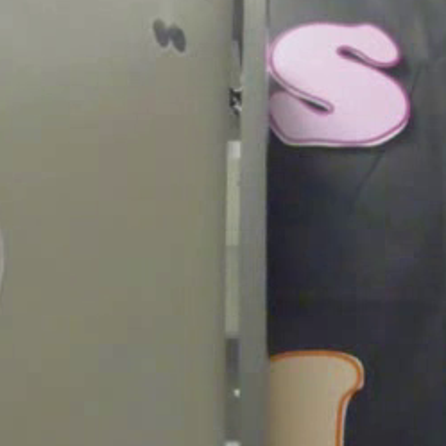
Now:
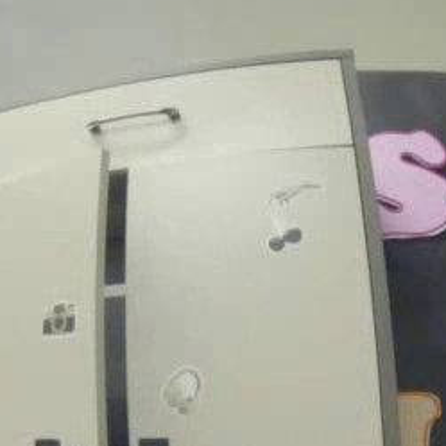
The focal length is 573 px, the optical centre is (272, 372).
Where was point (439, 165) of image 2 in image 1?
[388, 65]
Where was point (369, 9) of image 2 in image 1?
out of view
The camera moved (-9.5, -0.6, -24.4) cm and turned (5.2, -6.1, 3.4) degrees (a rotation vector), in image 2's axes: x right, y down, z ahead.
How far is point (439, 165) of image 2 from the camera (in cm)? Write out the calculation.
Same point in image 1: (388, 65)
Lens distortion: too large to triangulate
Depth ~ 95.7 cm
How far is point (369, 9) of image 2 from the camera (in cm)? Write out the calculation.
Same point in image 1: out of view, so can't triangulate
Depth ~ 197.6 cm
